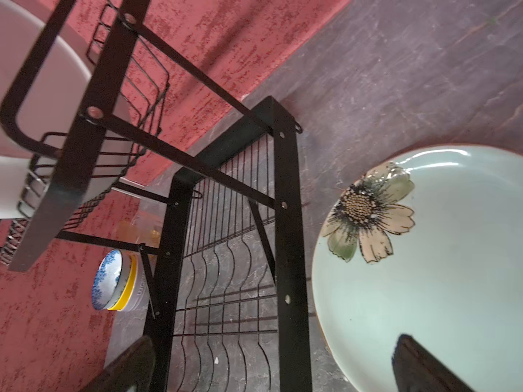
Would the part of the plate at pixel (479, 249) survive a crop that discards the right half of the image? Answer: No.
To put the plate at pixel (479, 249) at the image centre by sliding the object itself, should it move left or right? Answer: Left.
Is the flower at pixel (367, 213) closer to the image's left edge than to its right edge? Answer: No.
